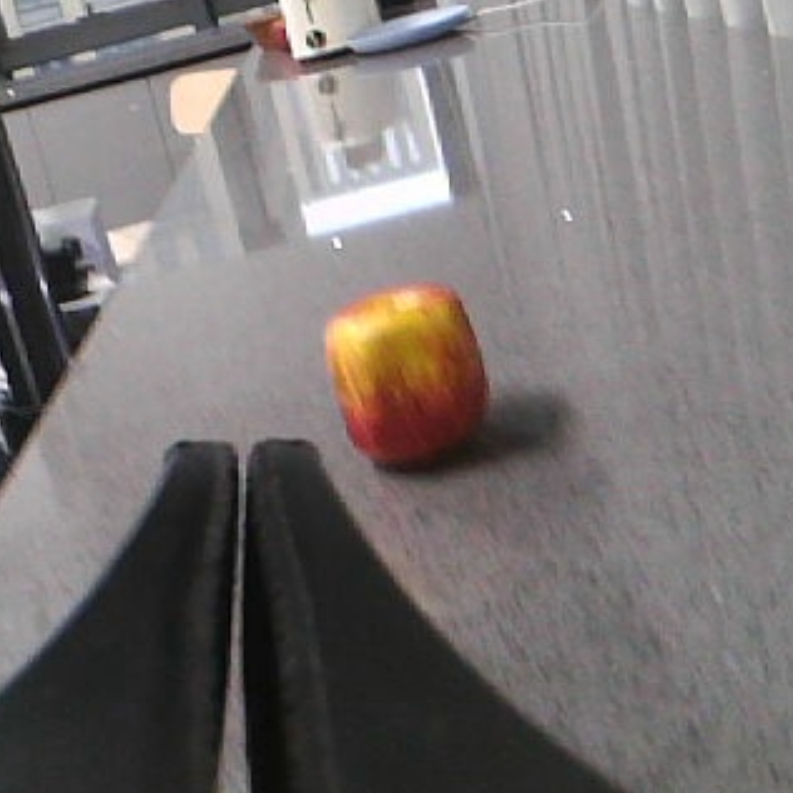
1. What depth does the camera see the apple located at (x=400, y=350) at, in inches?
around 19.7 in
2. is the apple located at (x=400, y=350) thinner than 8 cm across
yes
